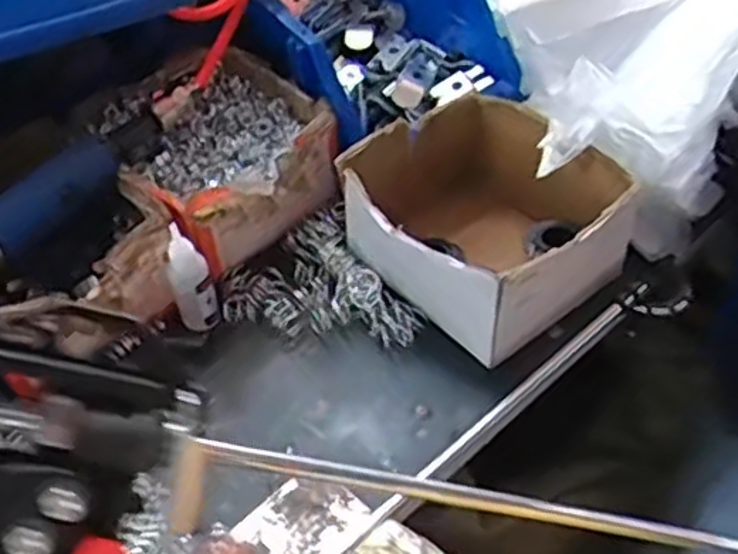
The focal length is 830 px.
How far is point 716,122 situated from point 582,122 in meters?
0.082

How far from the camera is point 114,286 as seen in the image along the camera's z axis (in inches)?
19.31

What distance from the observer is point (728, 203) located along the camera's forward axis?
595mm

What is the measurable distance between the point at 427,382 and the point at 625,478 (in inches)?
10.44

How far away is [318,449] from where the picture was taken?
18.77 inches

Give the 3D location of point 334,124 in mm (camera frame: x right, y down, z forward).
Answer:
(-24, -104, 566)

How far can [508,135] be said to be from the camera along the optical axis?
0.572 meters

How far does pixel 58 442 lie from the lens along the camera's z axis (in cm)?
24.7

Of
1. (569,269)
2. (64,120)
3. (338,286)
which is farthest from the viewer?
(64,120)

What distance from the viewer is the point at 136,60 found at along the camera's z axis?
0.630 meters

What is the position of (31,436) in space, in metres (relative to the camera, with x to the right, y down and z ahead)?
(-0.102, 0.048, 0.245)

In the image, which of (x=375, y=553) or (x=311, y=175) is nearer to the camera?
(x=375, y=553)

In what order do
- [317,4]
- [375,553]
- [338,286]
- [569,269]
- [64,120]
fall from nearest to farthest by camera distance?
[375,553], [569,269], [338,286], [64,120], [317,4]

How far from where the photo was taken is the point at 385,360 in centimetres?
51.7

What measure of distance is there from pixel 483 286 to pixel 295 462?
0.664ft

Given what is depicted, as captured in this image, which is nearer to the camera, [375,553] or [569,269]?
[375,553]

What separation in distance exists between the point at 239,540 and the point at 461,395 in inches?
6.02

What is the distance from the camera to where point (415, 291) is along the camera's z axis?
0.517m

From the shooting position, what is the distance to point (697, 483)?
0.573 metres

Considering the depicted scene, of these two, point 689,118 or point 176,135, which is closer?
point 689,118

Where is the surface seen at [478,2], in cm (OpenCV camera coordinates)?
(7.8, -19.5, 59.4)

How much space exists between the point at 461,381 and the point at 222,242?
0.179 metres

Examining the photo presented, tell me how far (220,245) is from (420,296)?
0.137m
